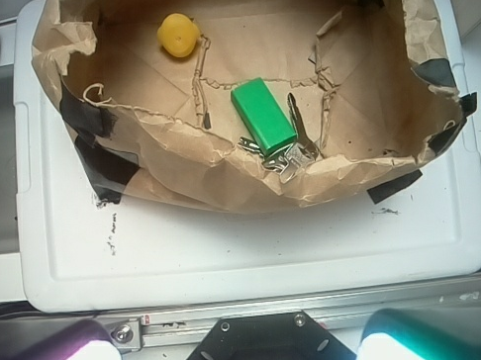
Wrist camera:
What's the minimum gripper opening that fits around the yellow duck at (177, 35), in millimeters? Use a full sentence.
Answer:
The width across the yellow duck at (177, 35) works out to 34mm.
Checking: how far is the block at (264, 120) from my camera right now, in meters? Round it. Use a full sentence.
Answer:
Relative to the camera, the block at (264, 120) sits at a depth of 0.27m.
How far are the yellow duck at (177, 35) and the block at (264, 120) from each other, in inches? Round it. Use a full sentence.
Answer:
The straight-line distance between the yellow duck at (177, 35) and the block at (264, 120) is 4in.
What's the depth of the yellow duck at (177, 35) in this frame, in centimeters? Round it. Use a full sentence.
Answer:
Seen from the camera, the yellow duck at (177, 35) lies at a depth of 27cm.
